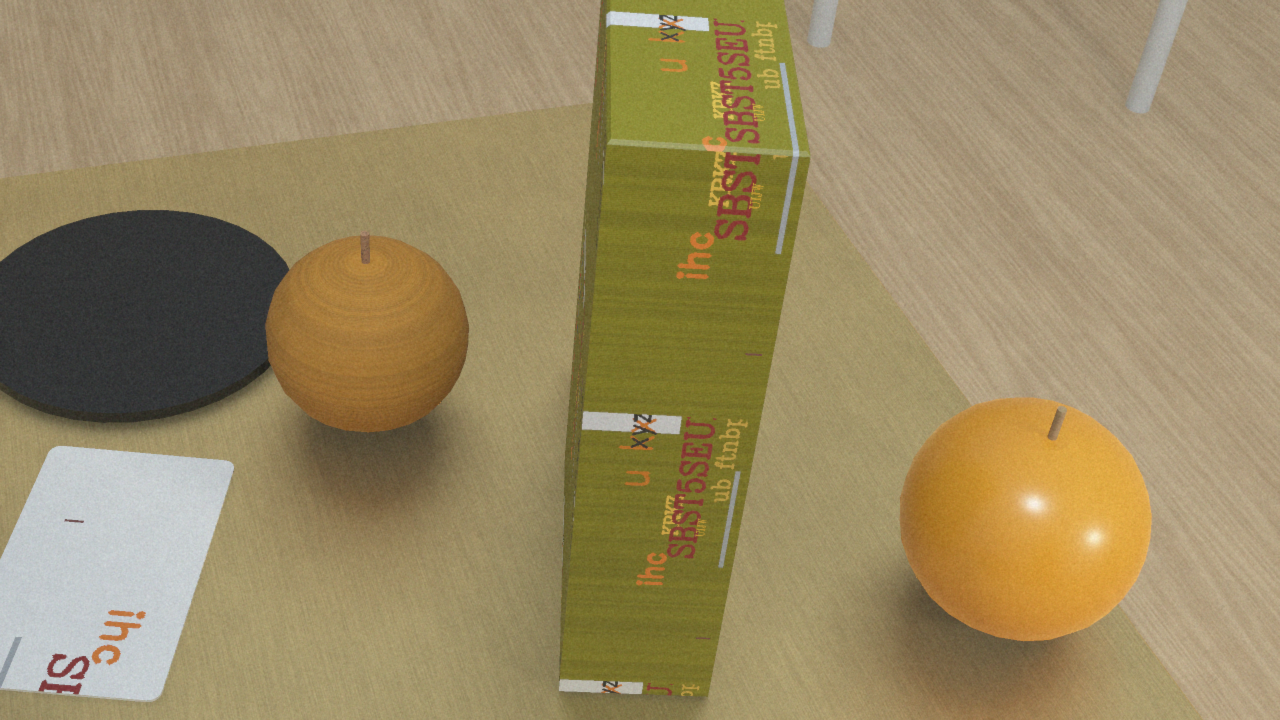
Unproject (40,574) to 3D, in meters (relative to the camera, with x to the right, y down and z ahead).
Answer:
(-0.162, 0.058, 0.431)

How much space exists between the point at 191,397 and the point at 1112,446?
26.8 centimetres

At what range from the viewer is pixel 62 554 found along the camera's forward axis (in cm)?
43.7

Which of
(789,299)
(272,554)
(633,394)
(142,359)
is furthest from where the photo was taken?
(789,299)

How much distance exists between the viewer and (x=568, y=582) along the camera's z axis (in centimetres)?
38.9

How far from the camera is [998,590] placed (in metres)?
0.41

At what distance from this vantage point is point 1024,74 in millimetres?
1894

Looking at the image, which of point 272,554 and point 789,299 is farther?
point 789,299

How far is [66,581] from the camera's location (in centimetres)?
43.0

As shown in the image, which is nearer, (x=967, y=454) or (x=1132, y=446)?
(x=967, y=454)

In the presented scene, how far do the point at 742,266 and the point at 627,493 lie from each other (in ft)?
0.23

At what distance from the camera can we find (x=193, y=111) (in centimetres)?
168.6

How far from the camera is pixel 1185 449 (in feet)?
4.68

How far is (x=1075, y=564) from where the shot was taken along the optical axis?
40.6 cm

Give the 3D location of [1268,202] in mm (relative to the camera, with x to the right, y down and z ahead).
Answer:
(685, -172, 1735)

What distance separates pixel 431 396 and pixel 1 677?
13.7cm

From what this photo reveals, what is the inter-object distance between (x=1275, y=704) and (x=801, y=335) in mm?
853
